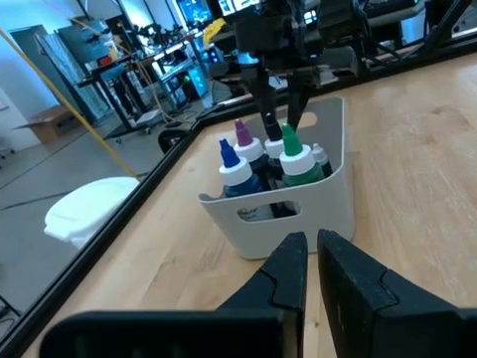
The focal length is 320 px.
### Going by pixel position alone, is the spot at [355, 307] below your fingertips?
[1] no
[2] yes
2

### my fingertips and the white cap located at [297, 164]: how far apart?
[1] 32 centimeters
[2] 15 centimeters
2

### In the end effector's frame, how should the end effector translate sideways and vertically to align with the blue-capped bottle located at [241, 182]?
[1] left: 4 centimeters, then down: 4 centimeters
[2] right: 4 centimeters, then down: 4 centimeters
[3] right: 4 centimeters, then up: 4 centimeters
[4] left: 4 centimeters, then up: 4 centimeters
1

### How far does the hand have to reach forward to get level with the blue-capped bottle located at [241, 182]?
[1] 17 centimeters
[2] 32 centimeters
1

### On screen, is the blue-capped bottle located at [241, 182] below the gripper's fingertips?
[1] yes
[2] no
2

